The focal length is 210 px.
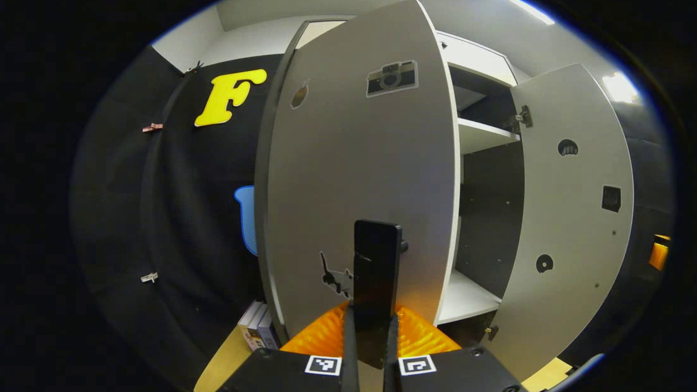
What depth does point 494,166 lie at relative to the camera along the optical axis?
0.321 ft

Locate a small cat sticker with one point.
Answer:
(336, 277)

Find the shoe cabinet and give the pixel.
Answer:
(477,64)

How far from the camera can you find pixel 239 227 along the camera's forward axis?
0.157 m

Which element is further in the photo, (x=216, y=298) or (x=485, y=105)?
(x=216, y=298)

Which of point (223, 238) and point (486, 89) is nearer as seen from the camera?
point (486, 89)

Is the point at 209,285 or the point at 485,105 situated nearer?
the point at 485,105

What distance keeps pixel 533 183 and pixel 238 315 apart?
10.49 inches

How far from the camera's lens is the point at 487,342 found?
67 mm

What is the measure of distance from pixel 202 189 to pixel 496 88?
9.45 inches

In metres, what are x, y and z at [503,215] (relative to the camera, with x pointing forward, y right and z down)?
(0.088, 0.085, 0.011)

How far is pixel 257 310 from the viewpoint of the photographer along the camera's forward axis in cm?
11.1

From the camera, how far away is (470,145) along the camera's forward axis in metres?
0.105

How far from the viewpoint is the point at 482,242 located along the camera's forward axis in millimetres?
106

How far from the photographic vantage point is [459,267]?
0.131 meters

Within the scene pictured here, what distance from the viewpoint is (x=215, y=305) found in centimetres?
15.0

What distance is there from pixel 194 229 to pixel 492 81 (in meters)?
0.259

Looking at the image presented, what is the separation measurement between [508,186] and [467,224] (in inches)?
2.12

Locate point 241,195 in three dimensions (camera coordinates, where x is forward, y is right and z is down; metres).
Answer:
(0.157, -0.092, -0.002)
